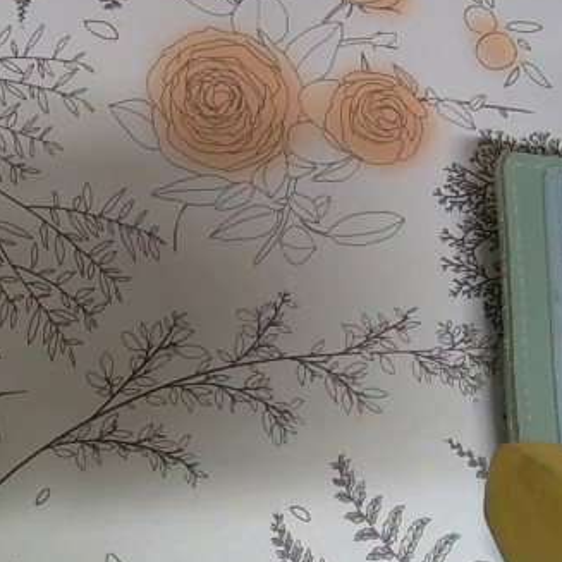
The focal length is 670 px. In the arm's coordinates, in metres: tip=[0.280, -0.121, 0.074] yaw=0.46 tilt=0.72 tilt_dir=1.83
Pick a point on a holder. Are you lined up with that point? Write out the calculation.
Holder: at (523, 310)
Going straight down, the gripper lands at: (158, 442)
Gap right in the picture ≈ 0.087 m
Gap up in the picture ≈ 0.028 m
Picture right, in the arm's axes = (cos(yaw), sin(yaw)) = (cos(0.46), sin(0.46)) = (0.896, 0.444)
Picture up, in the arm's axes = (-sin(yaw), cos(yaw)) = (-0.444, 0.896)
Move = gap right · picture right + gap up · picture up = 0.087 · (0.896, 0.444) + 0.028 · (-0.444, 0.896) = (0.066, 0.064) m
Target = tip + move = (0.280, -0.121) + (0.066, 0.064) = (0.346, -0.057) m
Distance to move = √(0.066² + 0.064²) = 0.092 m
Lined up (within 0.02 m)? 0.092 ≥ 0.02, so no
